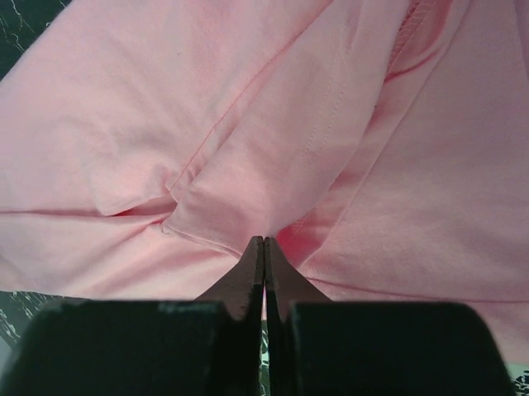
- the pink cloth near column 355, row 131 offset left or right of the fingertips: Right by 0.04 metres
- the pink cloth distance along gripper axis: 0.03 metres
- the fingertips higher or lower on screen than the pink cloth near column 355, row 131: Lower
